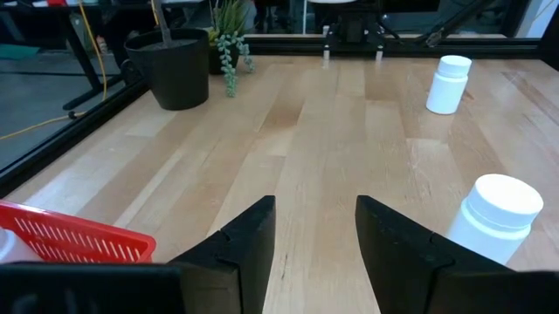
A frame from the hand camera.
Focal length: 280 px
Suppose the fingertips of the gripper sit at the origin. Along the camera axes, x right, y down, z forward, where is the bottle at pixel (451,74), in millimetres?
203, -127, 245
